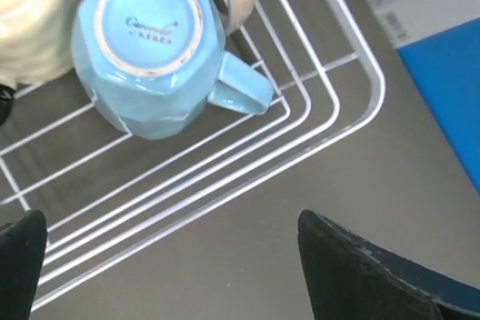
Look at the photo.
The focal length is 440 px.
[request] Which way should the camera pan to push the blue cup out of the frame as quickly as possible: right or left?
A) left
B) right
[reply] B
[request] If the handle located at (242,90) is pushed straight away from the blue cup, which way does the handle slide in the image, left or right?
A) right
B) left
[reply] A
